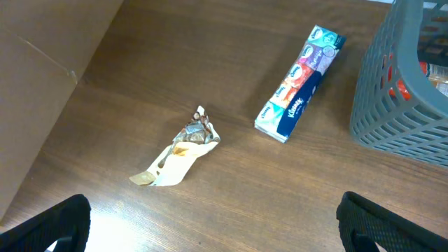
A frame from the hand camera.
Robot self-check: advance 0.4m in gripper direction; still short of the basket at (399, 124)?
No.
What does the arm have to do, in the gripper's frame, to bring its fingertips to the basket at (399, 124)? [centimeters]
It's 22.7cm right, 5.4cm down and 19.3cm forward in the gripper's frame.
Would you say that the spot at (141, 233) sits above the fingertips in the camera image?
No.
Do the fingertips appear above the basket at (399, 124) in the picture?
No.
